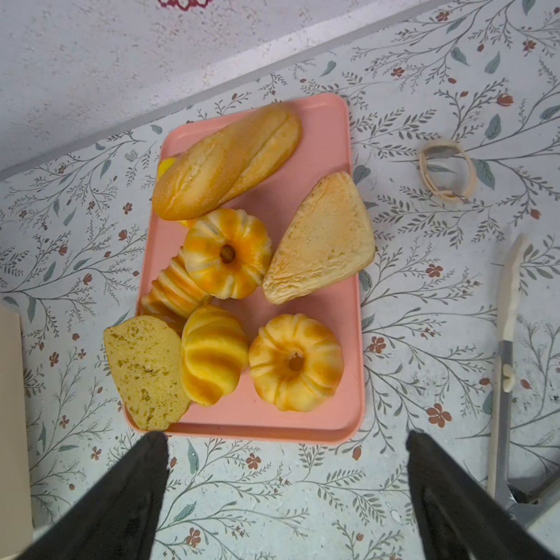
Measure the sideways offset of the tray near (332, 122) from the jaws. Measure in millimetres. right 60 millimetres
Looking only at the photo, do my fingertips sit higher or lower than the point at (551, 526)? higher
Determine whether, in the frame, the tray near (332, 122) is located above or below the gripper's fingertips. above
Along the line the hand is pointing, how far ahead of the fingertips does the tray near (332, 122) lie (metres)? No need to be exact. 0.37 metres
